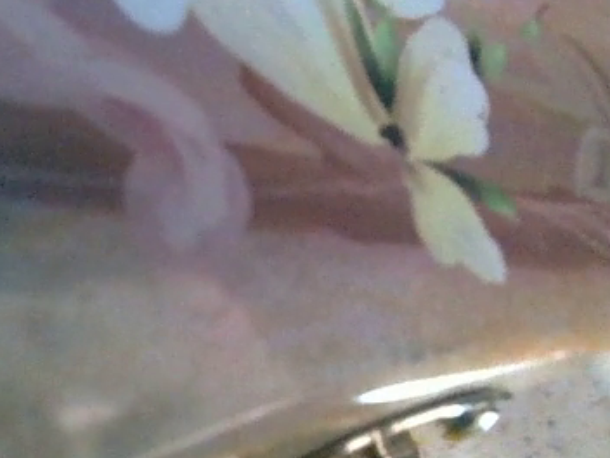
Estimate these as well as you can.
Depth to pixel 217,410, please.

2.2 in

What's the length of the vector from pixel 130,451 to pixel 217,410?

0.3 in

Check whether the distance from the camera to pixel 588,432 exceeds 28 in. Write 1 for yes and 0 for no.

0

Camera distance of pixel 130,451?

2.0 in

